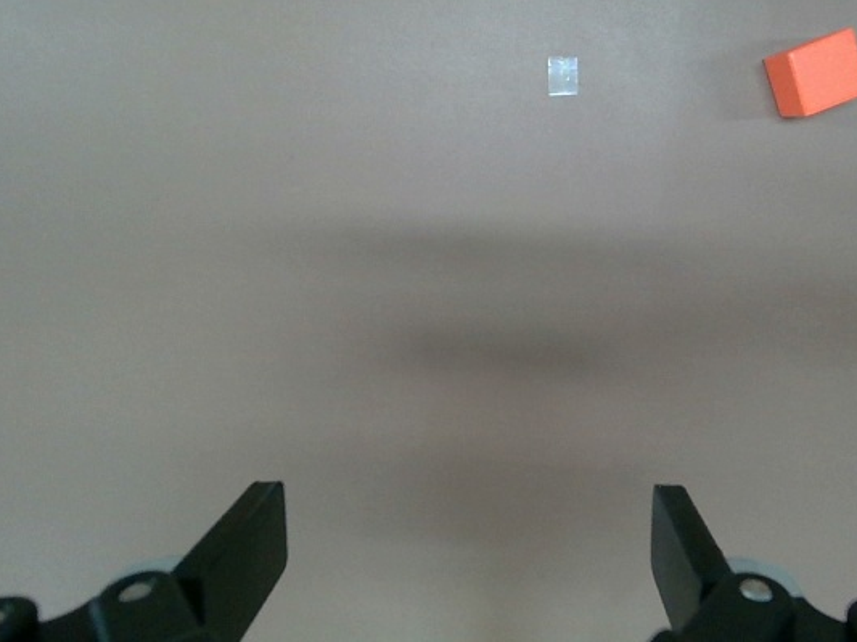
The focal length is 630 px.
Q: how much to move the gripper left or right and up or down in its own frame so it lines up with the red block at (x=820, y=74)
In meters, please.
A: right by 0.238 m, up by 0.174 m
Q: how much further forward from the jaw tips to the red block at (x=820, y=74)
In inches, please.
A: 12.1 in
